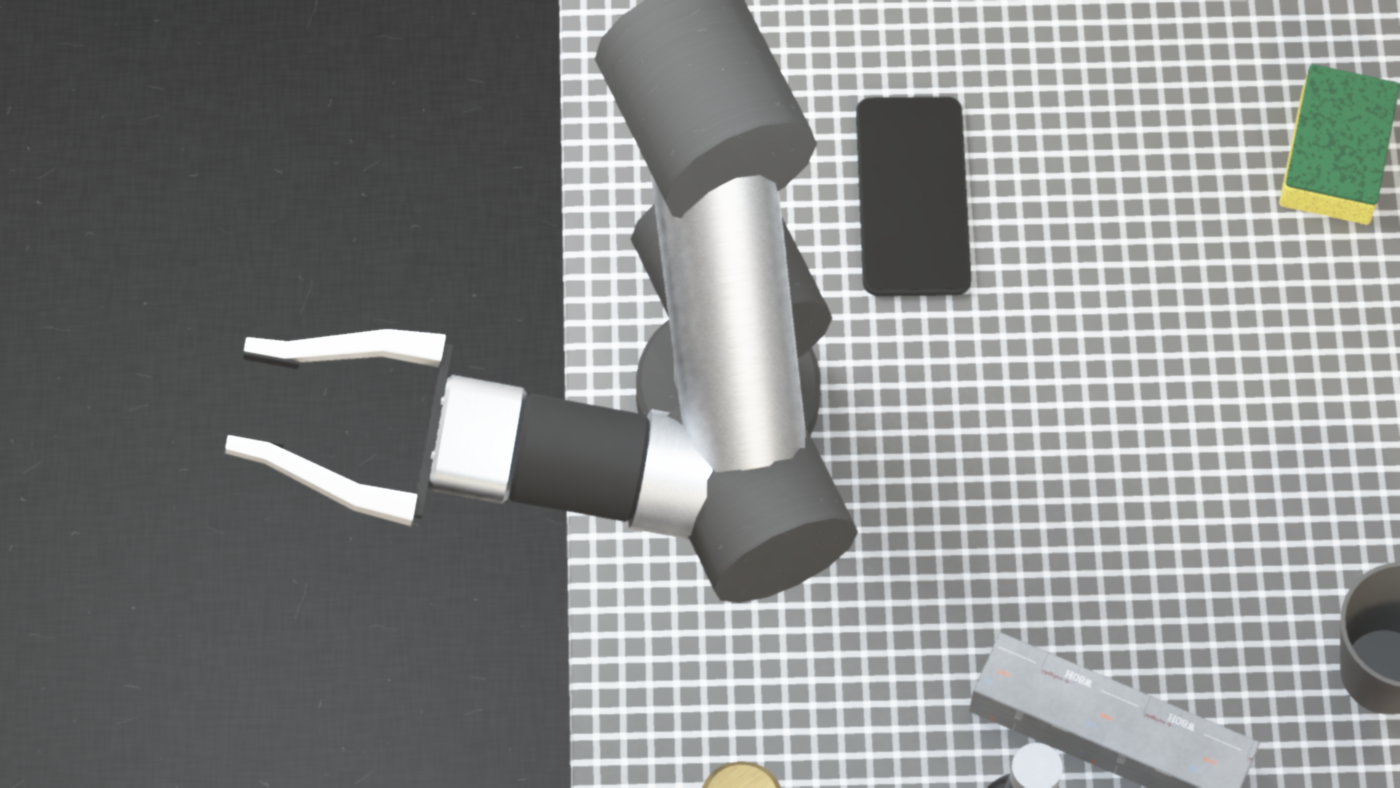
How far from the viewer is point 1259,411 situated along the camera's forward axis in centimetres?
257.8

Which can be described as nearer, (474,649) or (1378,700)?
(1378,700)

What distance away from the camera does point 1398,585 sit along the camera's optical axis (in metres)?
2.457

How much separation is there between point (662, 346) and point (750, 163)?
1.356 feet

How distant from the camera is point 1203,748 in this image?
2429 mm

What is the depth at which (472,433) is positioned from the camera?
2.258m

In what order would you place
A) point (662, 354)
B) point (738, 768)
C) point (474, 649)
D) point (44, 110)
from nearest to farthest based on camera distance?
1. point (738, 768)
2. point (662, 354)
3. point (474, 649)
4. point (44, 110)

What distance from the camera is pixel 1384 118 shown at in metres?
2.638

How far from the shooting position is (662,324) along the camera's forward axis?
8.432 ft

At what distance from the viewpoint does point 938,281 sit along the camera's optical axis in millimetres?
2611

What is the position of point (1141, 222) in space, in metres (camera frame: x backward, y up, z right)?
(-2.641, 0.122, 0.314)

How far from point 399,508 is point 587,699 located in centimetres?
29.1

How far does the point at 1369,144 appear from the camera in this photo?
8.626 ft

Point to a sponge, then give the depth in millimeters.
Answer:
(1340, 144), 2629 millimeters

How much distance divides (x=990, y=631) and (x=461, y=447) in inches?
17.41

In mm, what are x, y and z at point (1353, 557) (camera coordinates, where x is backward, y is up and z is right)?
(-2531, -111, 445)

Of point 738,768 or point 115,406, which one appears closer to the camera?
point 738,768

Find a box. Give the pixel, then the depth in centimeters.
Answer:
(1106, 721), 243.7 centimeters

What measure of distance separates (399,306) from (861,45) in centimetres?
79.9
